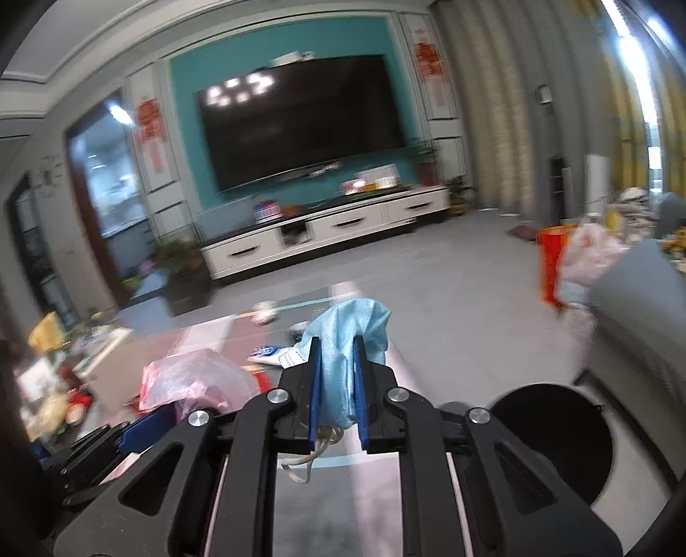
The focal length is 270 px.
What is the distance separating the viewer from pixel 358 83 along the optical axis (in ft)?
5.942

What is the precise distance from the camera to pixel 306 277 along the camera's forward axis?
5.997 ft

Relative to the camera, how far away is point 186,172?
183.4cm

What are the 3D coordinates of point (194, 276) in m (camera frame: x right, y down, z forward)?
(-1.115, -0.011, 1.768)

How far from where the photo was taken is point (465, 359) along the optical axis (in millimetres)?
870

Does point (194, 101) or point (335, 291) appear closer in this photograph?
point (335, 291)

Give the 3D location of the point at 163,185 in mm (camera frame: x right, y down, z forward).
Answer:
(-1563, -814, 1814)

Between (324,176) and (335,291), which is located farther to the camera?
(324,176)

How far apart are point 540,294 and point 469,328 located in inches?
18.68

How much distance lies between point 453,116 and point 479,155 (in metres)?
0.472

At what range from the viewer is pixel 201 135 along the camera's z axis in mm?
1738

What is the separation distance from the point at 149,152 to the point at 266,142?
108.7 centimetres

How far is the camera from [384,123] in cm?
200.3

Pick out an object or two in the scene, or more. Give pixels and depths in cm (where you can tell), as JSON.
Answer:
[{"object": "grey sofa", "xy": [644, 317]}, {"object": "blue face mask", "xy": [349, 332], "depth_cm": 10.8}, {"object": "black bin", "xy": [554, 433]}]

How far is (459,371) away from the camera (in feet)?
2.725

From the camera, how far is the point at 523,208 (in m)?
1.906

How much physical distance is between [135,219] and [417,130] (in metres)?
3.941

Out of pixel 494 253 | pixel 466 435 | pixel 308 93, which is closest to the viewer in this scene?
pixel 466 435
